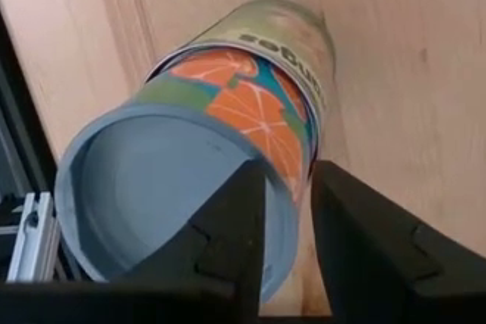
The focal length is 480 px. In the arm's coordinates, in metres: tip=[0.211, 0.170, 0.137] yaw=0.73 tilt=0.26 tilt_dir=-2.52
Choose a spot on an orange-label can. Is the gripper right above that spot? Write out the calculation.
Orange-label can: pixel (221, 133)
Going straight down, the gripper lands at: (315, 121)
Error right in the picture: about -0.016 m
Error up in the picture: about 0.010 m (measured in the arm's xy plane; from this camera angle, the point appears below the landing spot)
Picture right, in the arm's axes = (cos(yaw), sin(yaw)) = (cos(0.73), sin(0.73)) = (0.745, 0.667)
Picture up, in the arm's axes = (-sin(yaw), cos(yaw)) = (-0.667, 0.745)
Move = error right * picture right + error up * picture up = -0.016 * (0.745, 0.667) + 0.010 * (-0.667, 0.745) = (-0.019, -0.003) m
New position = tip + move = (0.211, 0.170) + (-0.019, -0.003) = (0.192, 0.167) m
Distance to move = sqrt((-0.019)^2 + (-0.003)^2) = 0.019 m
Lined up (within 0.02 m)? 0.019 < 0.02, so yes
